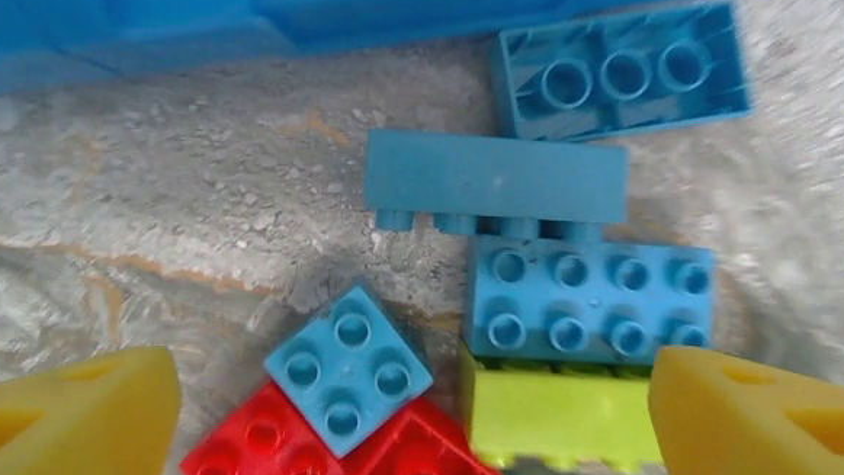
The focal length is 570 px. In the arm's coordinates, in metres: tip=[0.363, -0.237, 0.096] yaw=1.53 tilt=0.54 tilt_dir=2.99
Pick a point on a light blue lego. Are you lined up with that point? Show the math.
Light blue lego: at (347, 368)
Going straight down, the gripper lands at: (398, 316)
Error right in the image ≈ -0.013 m
Error up in the image ≈ -0.013 m
Image right, in the arm's axes = (cos(yaw), sin(yaw)) = (cos(1.53), sin(1.53)) = (0.041, 0.999)
Image up, in the arm's axes = (-sin(yaw), cos(yaw)) = (-0.999, 0.041)
Move = error right × image right + error up × image up = -0.013 × (0.041, 0.999) + (-0.013) × (-0.999, 0.041) = (0.012, -0.014) m
Goal = tip + move = (0.363, -0.237) + (0.012, -0.014) = (0.375, -0.251) m
Distance to move = √(0.012² + (-0.014)²) = 0.018 m
Lined up (within 0.02 m)? 0.018 < 0.02, so yes
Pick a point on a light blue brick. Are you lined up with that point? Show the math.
Light blue brick: at (583, 301)
Going straight down, the gripper lands at: (398, 316)
Error right in the image ≈ 0.048 m
Error up in the image ≈ 0.005 m
Image right, in the arm's axes = (cos(yaw), sin(yaw)) = (cos(1.53), sin(1.53)) = (0.041, 0.999)
Image up, in the arm's axes = (-sin(yaw), cos(yaw)) = (-0.999, 0.041)
Move = error right × image right + error up × image up = 0.048 × (0.041, 0.999) + 0.005 × (-0.999, 0.041) = (-0.003, 0.048) m
Goal = tip + move = (0.363, -0.237) + (-0.003, 0.048) = (0.360, -0.189) m
Distance to move = √((-0.003)² + 0.048²) = 0.048 m
Lined up (within 0.02 m)? 0.048 ≥ 0.02, so no
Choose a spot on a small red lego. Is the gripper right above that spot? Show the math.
Small red lego: at (263, 462)
Going straight down, the gripper lands at: (398, 316)
Error right in the image ≈ -0.035 m
Error up in the image ≈ -0.036 m
Image right, in the arm's axes = (cos(yaw), sin(yaw)) = (cos(1.53), sin(1.53)) = (0.041, 0.999)
Image up, in the arm's axes = (-sin(yaw), cos(yaw)) = (-0.999, 0.041)
Move = error right × image right + error up × image up = -0.035 × (0.041, 0.999) + (-0.036) × (-0.999, 0.041) = (0.035, -0.036) m
Goal = tip + move = (0.363, -0.237) + (0.035, -0.036) = (0.398, -0.273) m
Distance to move = √(0.035² + (-0.036)²) = 0.050 m
Lined up (within 0.02 m)? 0.050 ≥ 0.02, so no
